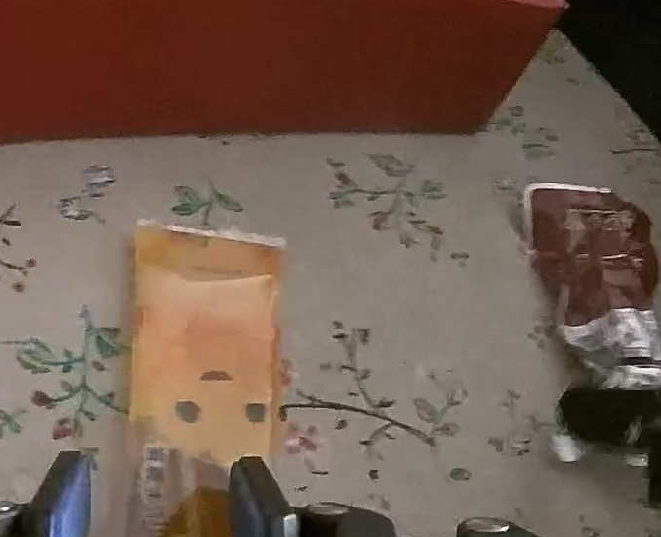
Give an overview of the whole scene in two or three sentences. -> An orange packet lies on a pale surface, with dark gripper fingers at the bottom edge of the view close to it. On the right, a crumpled dark red and silver wrapper lies near a black object. A large red, box-like object extends across the top left.
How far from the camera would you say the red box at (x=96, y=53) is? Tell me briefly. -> Close to 18.3 cm.
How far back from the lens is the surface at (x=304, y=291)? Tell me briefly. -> Estimated at 21.9 cm.
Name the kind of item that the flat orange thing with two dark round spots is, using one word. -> Packet
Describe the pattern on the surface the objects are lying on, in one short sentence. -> It has a floral pattern of thin branches with green leaves and small reddish flowers or buds on a pale background.
